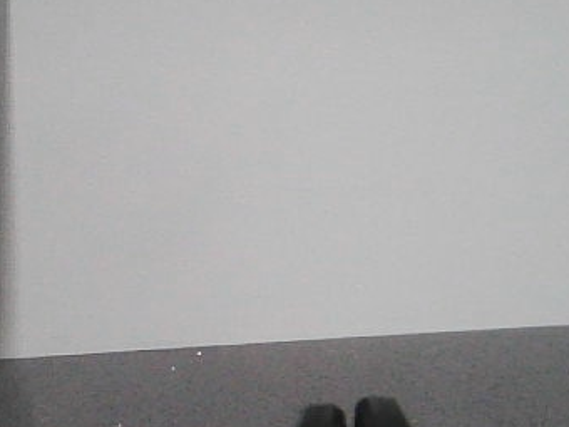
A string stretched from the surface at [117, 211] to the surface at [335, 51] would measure 8.6 inches.
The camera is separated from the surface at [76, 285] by 27.5 inches.
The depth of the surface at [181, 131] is 26.4 inches.
